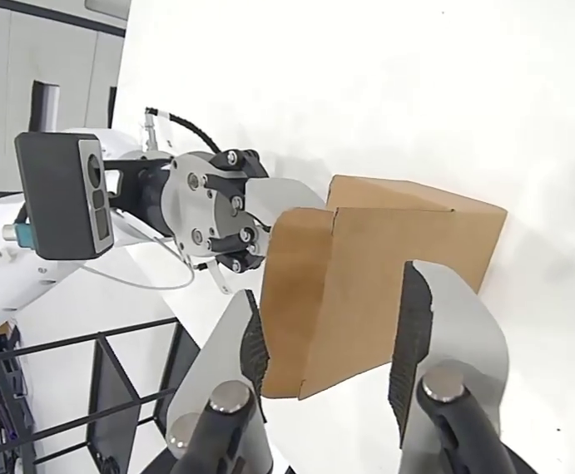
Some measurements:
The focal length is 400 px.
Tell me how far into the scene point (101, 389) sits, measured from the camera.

158.1 cm.

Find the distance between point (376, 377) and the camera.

32.2 cm.

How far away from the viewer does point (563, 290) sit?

21.4 cm.

